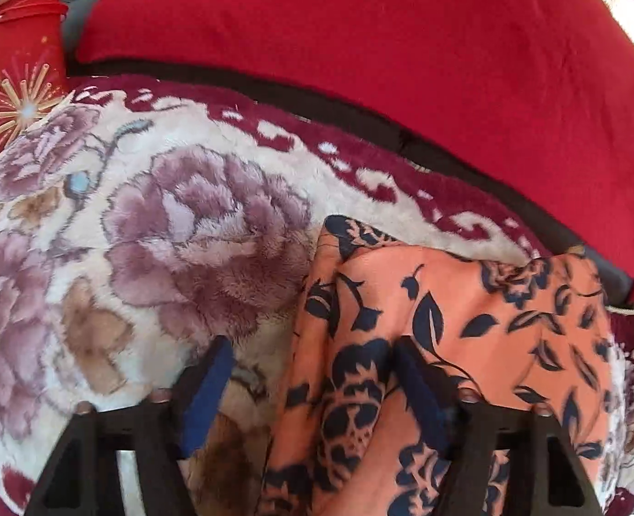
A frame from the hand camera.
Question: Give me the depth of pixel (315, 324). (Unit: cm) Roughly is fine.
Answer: 11 cm from the camera.

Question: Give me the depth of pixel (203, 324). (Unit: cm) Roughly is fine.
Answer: 14 cm from the camera.

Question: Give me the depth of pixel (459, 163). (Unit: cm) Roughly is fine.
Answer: 27 cm from the camera.

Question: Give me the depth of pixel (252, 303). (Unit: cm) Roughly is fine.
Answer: 15 cm from the camera.

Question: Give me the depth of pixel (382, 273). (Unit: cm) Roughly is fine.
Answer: 11 cm from the camera.

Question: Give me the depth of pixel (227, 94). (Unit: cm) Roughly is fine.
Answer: 24 cm from the camera.

